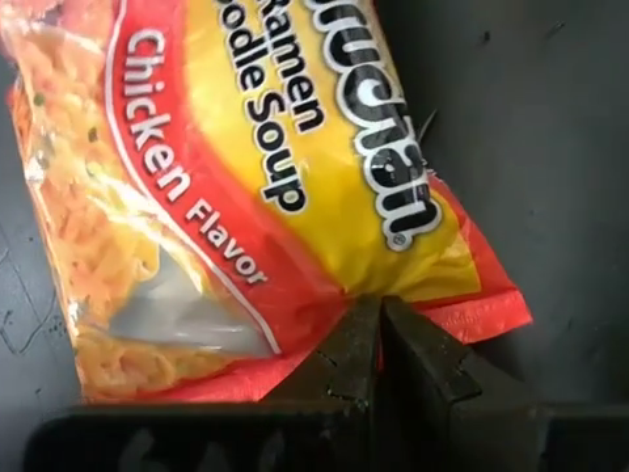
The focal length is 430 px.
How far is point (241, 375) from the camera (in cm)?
9.9
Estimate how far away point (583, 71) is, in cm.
11.3
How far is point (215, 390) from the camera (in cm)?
10.0
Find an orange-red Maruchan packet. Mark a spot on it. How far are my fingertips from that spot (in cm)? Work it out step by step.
Where the fingertips would meet: pixel (379, 314), depth: about 11.0 cm
Orange-red Maruchan packet: pixel (241, 202), depth: about 9.7 cm
Ahead = object depth - fingertip depth = 9.7 - 11.0 = -1.3 cm
Right of the fingertips: about -3.3 cm
Down from the fingertips: about -2.8 cm
Distance = sqrt(ahead^2 + right^2 + down^2) = sqrt((-1.3)^2 + (-3.3)^2 + (-2.8)^2) = 4.5 cm
